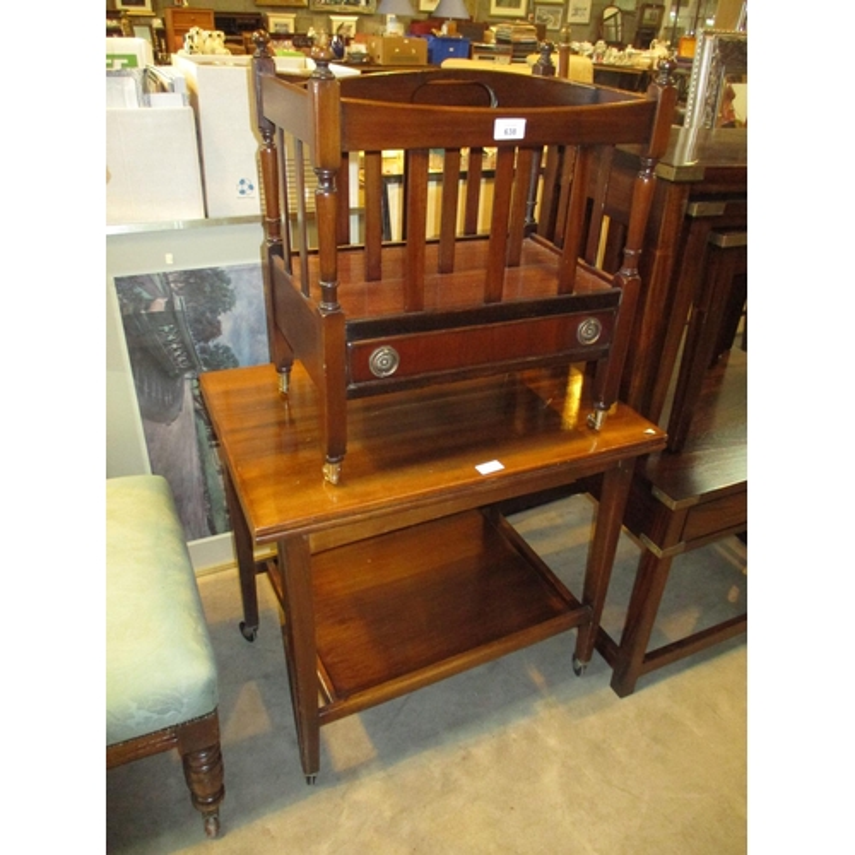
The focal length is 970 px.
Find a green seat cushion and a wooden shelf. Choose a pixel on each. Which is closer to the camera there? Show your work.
Green seat cushion: pixel (151, 616), depth ≈ 137.0 cm
Wooden shelf: pixel (428, 606), depth ≈ 169.3 cm
Compare the depths: 137.0 < 169.3
Closer to the camera: green seat cushion
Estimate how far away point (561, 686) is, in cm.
178.8
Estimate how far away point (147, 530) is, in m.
1.501
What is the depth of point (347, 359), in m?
1.245
